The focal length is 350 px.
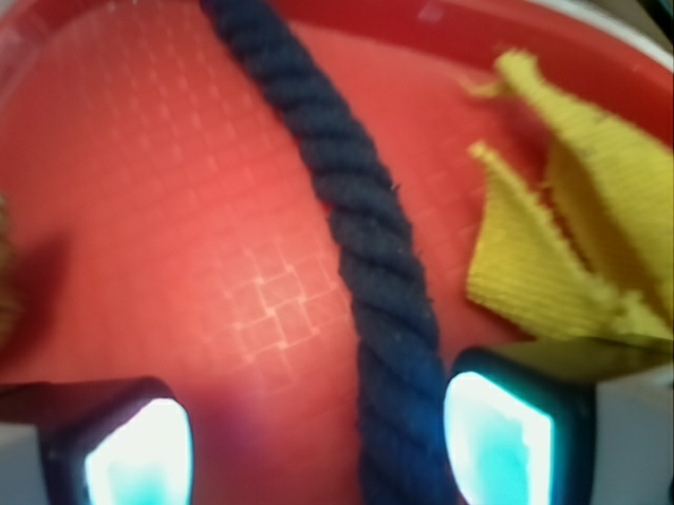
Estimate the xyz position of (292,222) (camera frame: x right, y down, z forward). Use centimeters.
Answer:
(-1.2, -0.8, 9.3)

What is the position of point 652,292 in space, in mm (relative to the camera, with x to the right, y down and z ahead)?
(65, 8, 68)

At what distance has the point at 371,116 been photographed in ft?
0.33

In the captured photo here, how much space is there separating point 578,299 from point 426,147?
2.14 inches

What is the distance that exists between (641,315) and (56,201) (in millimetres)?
148

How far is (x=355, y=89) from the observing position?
0.10 meters

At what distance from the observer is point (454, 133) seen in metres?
0.10

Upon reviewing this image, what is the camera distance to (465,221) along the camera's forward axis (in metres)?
0.09

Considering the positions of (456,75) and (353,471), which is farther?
(456,75)

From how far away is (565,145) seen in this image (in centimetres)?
8.2

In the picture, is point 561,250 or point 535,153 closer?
point 561,250

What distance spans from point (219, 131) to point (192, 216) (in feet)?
0.09

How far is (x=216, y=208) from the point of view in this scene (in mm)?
94

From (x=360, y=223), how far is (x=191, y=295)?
0.154 ft

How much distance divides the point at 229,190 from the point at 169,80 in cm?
4.4

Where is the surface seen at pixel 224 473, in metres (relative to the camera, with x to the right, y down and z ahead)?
(-0.026, 0.052, 0.078)

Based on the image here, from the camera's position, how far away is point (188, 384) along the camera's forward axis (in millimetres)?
82

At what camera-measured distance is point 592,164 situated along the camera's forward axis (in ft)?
0.24

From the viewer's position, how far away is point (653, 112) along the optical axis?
99mm

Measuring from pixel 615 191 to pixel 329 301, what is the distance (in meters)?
0.07

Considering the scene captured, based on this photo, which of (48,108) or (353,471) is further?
(48,108)
